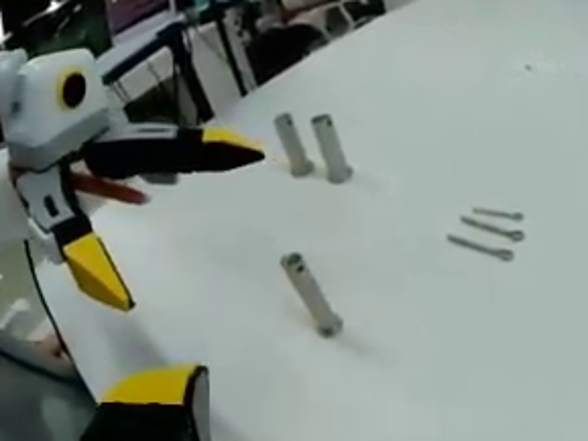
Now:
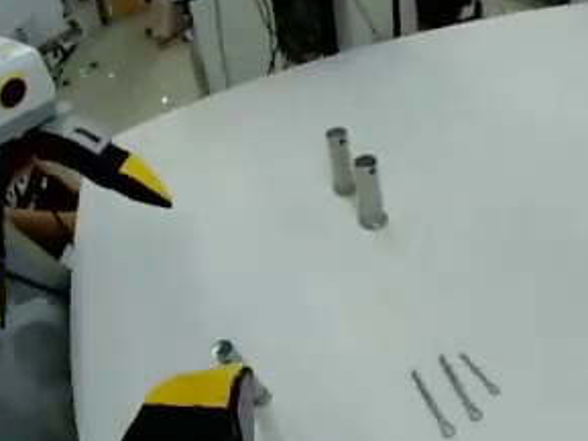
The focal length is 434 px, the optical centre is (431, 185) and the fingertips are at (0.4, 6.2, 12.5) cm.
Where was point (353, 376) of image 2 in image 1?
[401, 262]
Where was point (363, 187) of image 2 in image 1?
[326, 145]
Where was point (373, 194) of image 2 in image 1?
[336, 150]
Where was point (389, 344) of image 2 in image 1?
[414, 228]
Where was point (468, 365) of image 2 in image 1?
[486, 214]
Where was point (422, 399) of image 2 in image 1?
[464, 247]
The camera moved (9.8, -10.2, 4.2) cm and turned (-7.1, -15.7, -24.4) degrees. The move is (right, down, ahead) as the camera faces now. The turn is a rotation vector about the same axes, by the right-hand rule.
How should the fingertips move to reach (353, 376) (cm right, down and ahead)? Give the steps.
In image 1: (401, 262)
Lens distortion: too large to triangulate
Estimated depth: about 26.0 cm
Right of the camera: about -5.1 cm
Down from the camera: about 12.5 cm
From the fingertips = (right, down, depth) - fingertips = (-5.1, 12.5, 26.0) - (0.4, 6.2, 12.5) = (-5.5, 6.3, 13.5) cm
If I closed now, would that point be between the fingertips? no
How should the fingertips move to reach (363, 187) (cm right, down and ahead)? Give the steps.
In image 1: (326, 145)
Lens distortion: small
With the camera's turn undone = (326, 145) rotated by (7.1, 15.7, 24.4) degrees = (480, 77)
Parallax in x = 480 - 363 = 117 px
Pixels from centre = 480 - 431 = 49 px
Depth = (focal length * move right - pixels from centre * move ahead) / parallax = (434 * 9.8 - 49 * 4.2) / 117 = (4253.2 - 205.8) / 117 = 4047.4 / 117 = 34.6 cm
Right of the camera = (x - centre x) * depth / focal length = (363 - 431) * 34.6 / 434 = -5.4 cm
Down from the camera = (y - centre y) * depth / focal length = (187 - 185) * 34.6 / 434 = 0.2 cm
From the fingertips = (right, down, depth) - fingertips = (-5.4, 0.2, 34.6) - (0.4, 6.2, 12.5) = (-5.8, -6.0, 22.1) cm
If I closed now, would that point be between the fingertips? no
